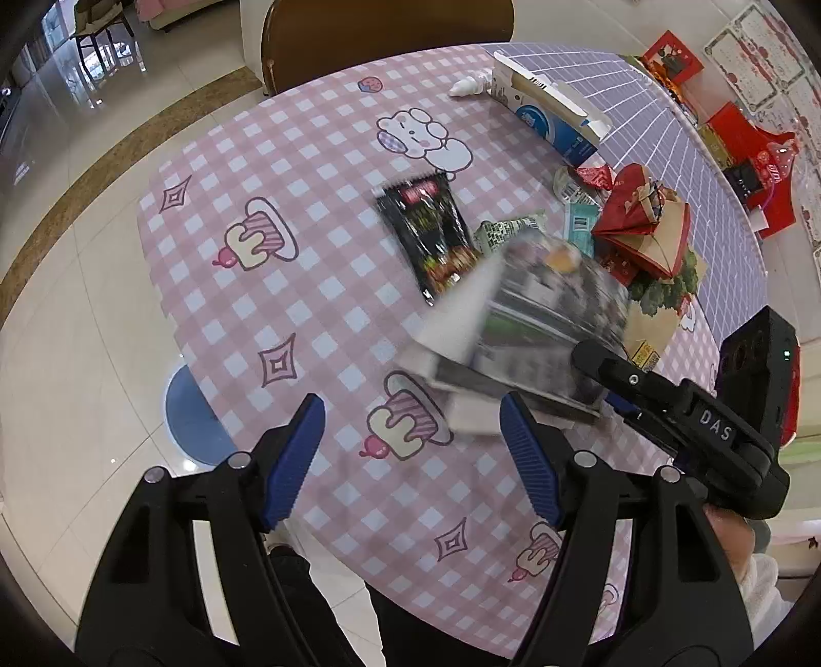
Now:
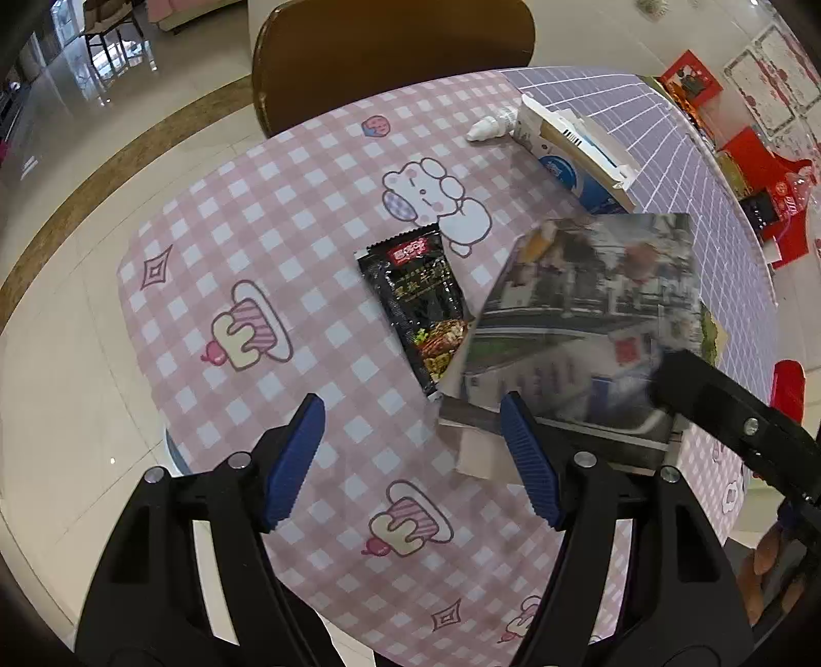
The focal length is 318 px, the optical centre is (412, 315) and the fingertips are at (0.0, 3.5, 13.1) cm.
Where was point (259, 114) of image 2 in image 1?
[267, 78]
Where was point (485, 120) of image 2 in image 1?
[465, 79]
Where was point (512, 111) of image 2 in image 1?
[488, 71]
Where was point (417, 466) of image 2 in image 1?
[413, 361]
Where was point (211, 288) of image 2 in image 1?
[226, 205]
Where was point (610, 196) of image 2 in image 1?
[579, 134]
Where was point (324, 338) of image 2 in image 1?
[327, 240]
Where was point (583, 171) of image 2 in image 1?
[553, 115]
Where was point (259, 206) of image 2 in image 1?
[270, 142]
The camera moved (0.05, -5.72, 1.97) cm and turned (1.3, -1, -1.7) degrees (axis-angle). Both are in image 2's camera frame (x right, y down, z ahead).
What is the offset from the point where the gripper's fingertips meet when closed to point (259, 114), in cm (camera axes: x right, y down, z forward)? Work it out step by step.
In image 1: (267, 78)
Lens distortion: too large to triangulate
Estimated depth ≈ 20.3 cm
Right of the camera ≈ -12.8 cm
Down from the camera ≈ -16.9 cm
Offset = (right, down, depth) - fingertips = (-12.8, -16.9, 20.3) - (0.0, 3.5, 13.1) = (-12.8, -20.4, 7.2) cm
Between the fingers? no
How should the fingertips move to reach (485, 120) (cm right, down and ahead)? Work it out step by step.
In image 1: (465, 79)
Lens distortion: too large to triangulate
Estimated depth ≈ 23.0 cm
Right of the camera ≈ 6.3 cm
Down from the camera ≈ -16.8 cm
Offset = (right, down, depth) - fingertips = (6.3, -16.8, 23.0) - (0.0, 3.5, 13.1) = (6.3, -20.3, 9.9) cm
Between the fingers? no
